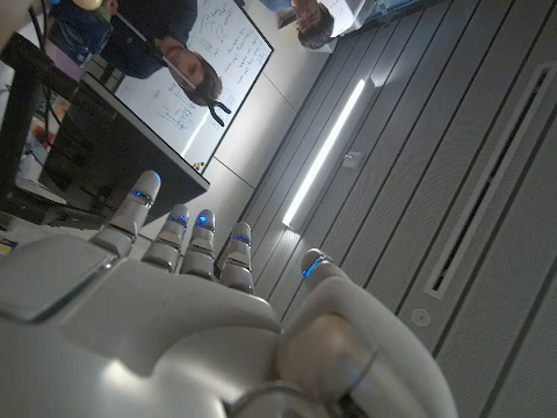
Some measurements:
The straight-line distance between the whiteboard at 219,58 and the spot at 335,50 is 136 cm.
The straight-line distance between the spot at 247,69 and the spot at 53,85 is 186 cm.
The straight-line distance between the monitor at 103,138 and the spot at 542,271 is 152 cm.
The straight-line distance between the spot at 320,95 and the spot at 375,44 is 55 cm.
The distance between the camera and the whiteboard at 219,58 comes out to 190 cm.
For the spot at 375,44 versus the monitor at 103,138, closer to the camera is the monitor at 103,138.
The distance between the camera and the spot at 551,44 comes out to 142 cm.
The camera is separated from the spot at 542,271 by 107 cm.
